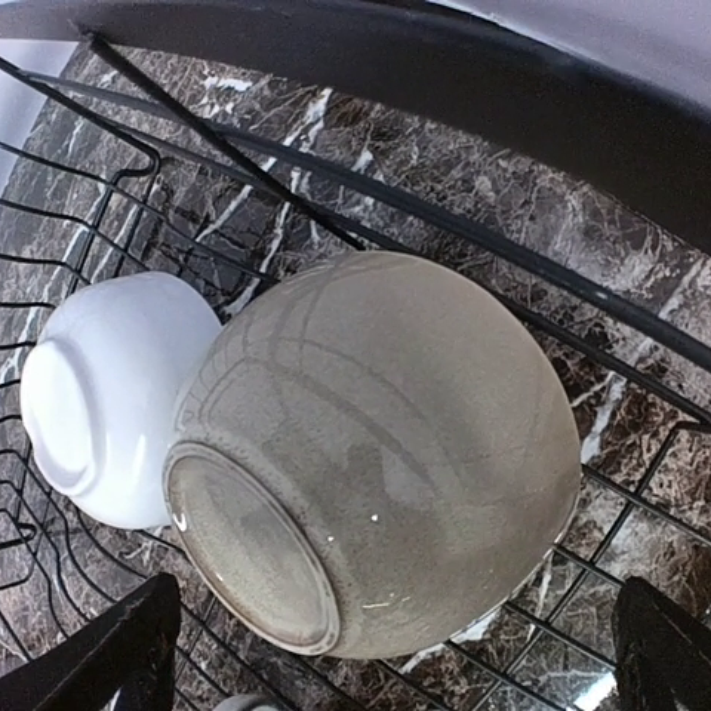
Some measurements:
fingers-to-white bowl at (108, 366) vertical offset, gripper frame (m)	up: 0.02
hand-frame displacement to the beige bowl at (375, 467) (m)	left: 0.00, up: 0.03, forward: 0.01
